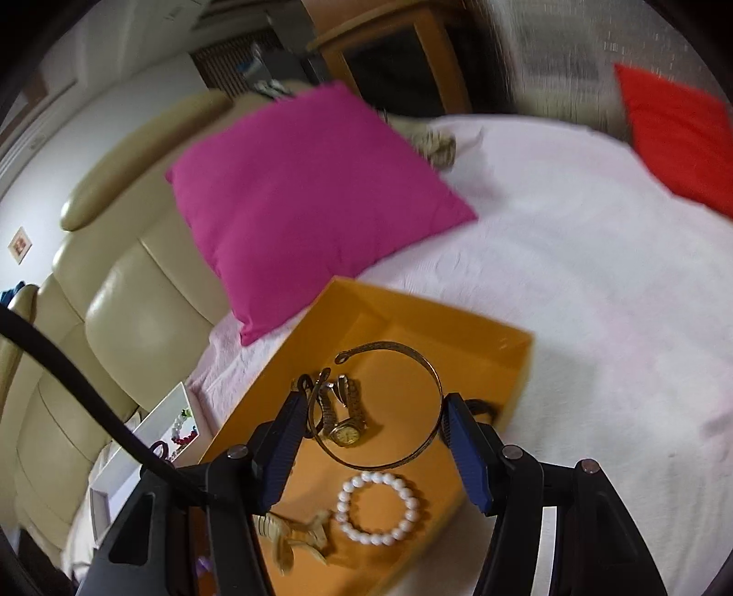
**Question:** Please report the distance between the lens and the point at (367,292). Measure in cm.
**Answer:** 26.0

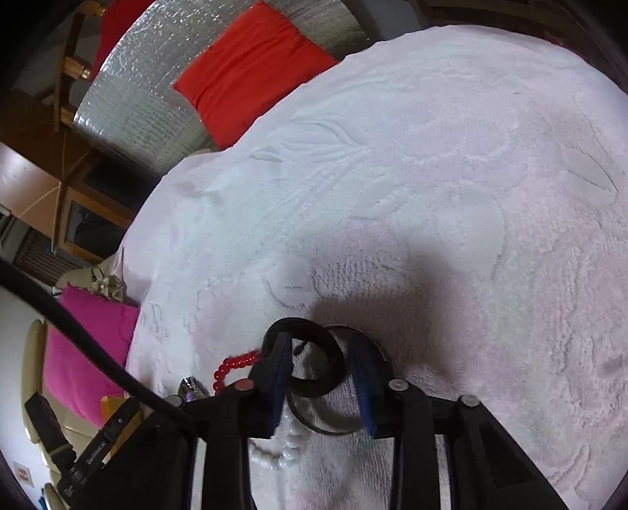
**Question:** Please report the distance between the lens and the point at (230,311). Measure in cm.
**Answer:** 19.8

